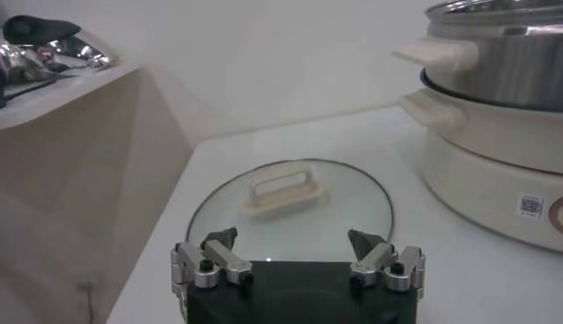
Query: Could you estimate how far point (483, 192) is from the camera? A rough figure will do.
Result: 30 cm
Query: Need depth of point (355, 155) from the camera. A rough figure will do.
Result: 51 cm
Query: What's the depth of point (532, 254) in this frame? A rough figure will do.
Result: 29 cm
